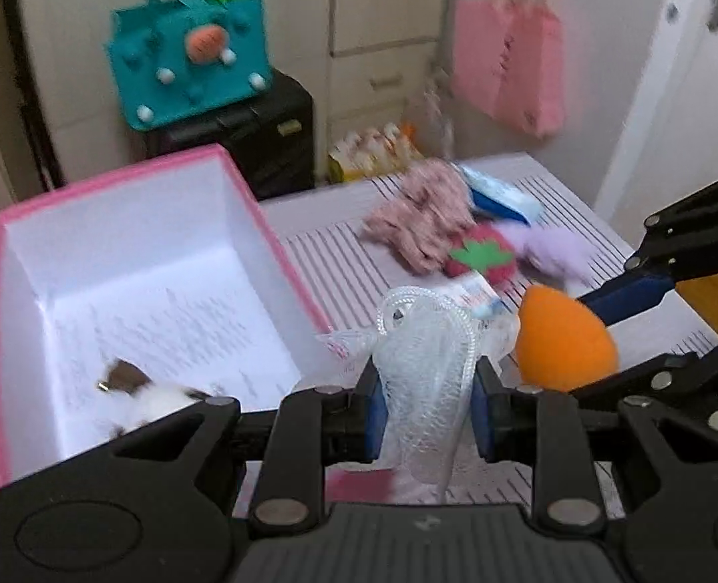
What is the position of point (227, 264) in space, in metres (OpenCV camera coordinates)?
(-0.122, -0.023, 0.450)

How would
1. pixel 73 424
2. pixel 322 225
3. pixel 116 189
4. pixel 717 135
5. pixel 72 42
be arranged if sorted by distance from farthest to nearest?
1. pixel 717 135
2. pixel 72 42
3. pixel 322 225
4. pixel 116 189
5. pixel 73 424

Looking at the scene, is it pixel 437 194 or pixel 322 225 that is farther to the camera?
pixel 322 225

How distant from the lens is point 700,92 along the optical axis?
2.783ft

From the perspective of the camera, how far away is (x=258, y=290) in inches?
16.56

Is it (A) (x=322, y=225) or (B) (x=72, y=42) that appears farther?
(B) (x=72, y=42)

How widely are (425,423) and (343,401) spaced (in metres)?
0.041

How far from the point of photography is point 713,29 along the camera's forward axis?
72.0cm

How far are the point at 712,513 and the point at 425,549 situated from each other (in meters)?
0.039

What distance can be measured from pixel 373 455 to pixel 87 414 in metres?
0.315

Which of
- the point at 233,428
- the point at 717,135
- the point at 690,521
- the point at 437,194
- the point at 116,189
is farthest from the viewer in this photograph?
the point at 717,135

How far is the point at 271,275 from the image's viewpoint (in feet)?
1.155

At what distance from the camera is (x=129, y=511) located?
5.8cm

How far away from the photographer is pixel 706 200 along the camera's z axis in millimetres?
188

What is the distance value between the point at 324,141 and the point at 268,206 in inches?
35.62

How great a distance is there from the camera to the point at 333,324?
414 mm

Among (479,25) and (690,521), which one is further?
(479,25)

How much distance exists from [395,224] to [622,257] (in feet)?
0.837

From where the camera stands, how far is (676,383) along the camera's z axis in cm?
13.8

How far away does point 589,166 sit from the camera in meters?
0.977

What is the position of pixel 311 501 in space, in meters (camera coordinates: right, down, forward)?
(-0.007, 0.030, 0.068)

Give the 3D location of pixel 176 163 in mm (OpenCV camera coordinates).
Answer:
(-151, -101, 379)

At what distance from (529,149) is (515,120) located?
125mm
